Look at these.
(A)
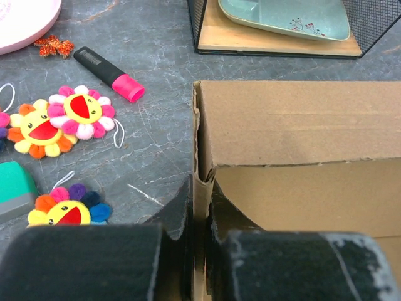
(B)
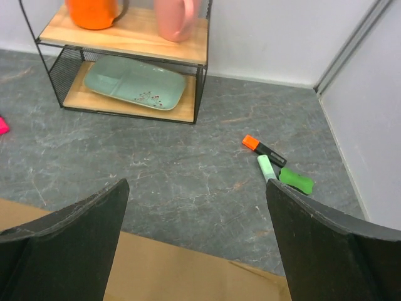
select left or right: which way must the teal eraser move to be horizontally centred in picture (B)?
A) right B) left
B
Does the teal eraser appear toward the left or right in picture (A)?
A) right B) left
B
